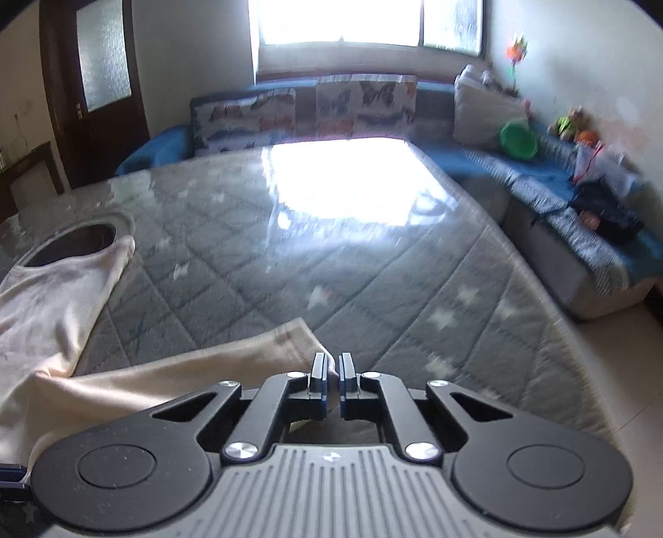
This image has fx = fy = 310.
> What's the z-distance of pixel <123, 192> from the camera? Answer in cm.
Roughly 48.2 centimetres.
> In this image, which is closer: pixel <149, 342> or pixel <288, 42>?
Pixel <149, 342>.
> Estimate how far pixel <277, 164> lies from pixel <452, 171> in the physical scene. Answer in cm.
Roughly 114.7 centimetres.
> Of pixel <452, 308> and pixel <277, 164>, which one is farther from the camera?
Pixel <277, 164>.
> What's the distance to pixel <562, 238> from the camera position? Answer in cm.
Roughly 102.2 centimetres.
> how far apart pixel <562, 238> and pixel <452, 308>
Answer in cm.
Roughly 119.1 centimetres.
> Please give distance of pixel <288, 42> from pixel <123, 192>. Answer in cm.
Roughly 228.0 centimetres.
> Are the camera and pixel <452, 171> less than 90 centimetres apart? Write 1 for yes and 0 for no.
0
